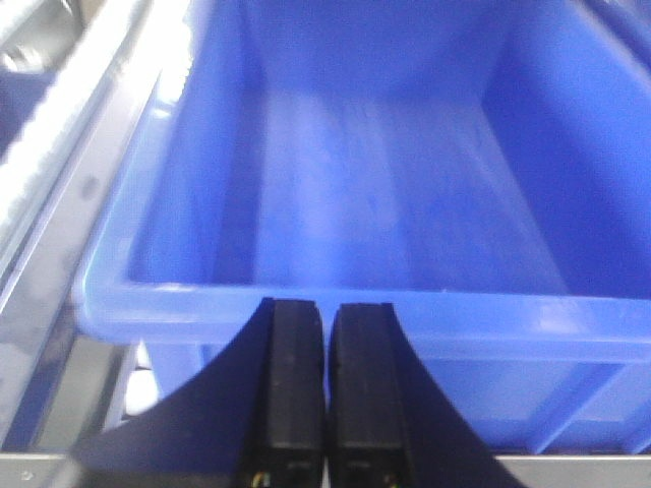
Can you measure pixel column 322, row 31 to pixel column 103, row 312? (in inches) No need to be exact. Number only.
18
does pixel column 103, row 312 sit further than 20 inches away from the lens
nope
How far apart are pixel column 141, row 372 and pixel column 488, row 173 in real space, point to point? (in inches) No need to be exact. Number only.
16
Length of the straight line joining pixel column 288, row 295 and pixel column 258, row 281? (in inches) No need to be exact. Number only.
9
